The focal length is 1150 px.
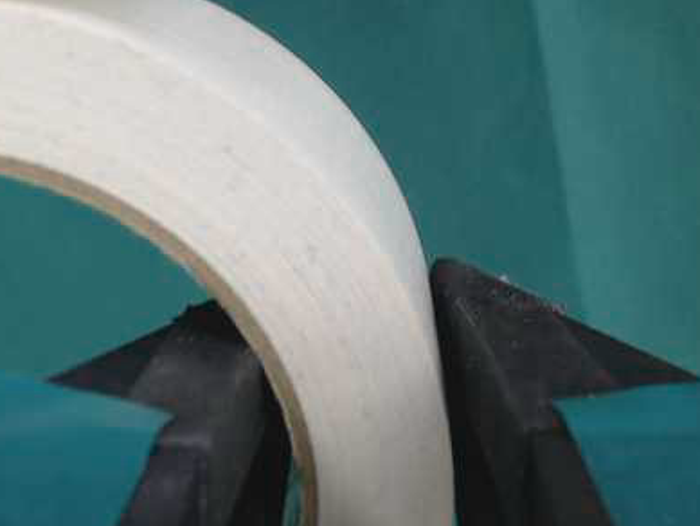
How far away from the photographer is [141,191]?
4.30 inches

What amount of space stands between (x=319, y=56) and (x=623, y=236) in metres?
0.092

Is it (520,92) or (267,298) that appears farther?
(520,92)

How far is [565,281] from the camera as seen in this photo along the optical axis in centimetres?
30.3

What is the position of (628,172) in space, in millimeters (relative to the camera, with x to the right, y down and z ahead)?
(73, -24, 299)

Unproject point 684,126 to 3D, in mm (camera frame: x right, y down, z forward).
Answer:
(86, -35, 295)

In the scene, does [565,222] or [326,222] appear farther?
[565,222]

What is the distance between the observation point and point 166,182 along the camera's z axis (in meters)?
0.109

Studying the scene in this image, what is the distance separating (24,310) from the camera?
0.301m

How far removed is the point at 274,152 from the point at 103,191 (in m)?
0.017

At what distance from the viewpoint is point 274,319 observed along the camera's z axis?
11.4 centimetres

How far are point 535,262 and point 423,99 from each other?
5.2cm

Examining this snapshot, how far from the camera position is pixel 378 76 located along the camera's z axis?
0.968ft

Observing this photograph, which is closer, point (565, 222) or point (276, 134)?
point (276, 134)

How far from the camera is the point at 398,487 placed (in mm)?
122

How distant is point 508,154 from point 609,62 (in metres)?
0.034

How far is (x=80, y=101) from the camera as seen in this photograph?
0.348 feet

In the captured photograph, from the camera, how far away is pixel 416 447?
0.121 metres

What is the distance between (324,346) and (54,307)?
20.0 centimetres

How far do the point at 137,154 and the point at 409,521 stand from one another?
1.93 inches

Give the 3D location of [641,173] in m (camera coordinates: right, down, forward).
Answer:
(0.076, -0.023, 0.299)
